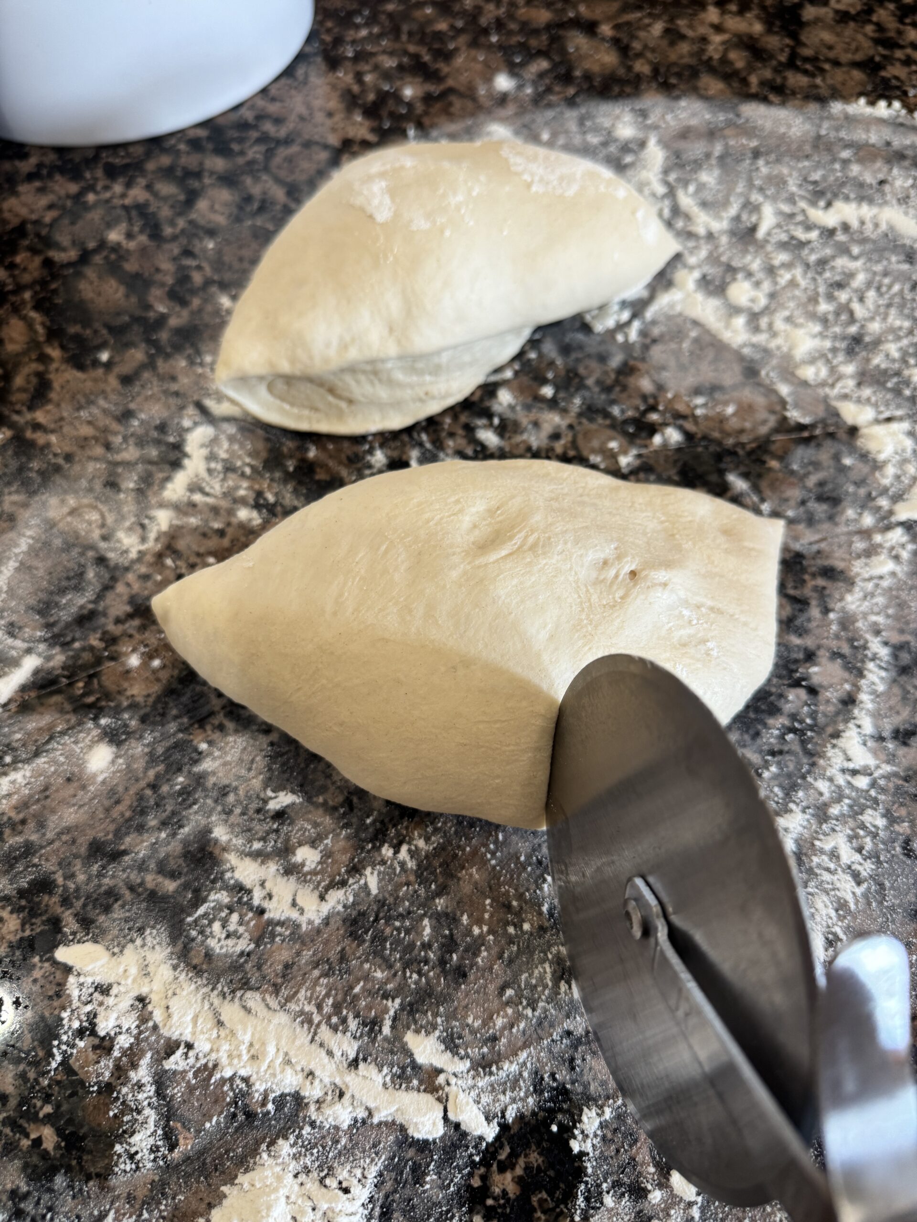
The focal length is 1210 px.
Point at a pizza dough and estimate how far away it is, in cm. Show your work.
Pixel: (476, 621)
Opposite edges: (182, 655), (774, 577)
Size in the image = √((774 - 182)² + (655 - 577)²) = 597 px
Physical size ≈ 15.0 cm
Depth = focal length × physical size / size in the image = 1210 × 15.0 / 597 = 30.4 cm
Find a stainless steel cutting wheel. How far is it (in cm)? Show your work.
Pixel: (685, 934)
Opposite edges: (607, 660), (758, 1203)
Size in the image = √((758 - 607)² + (1203 - 660)²) = 564 px
Physical size ≈ 10.6 cm
Depth = focal length × physical size / size in the image = 1210 × 10.6 / 564 = 22.7 cm
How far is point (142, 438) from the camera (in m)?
0.378
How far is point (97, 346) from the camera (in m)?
0.399
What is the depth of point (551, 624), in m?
0.290
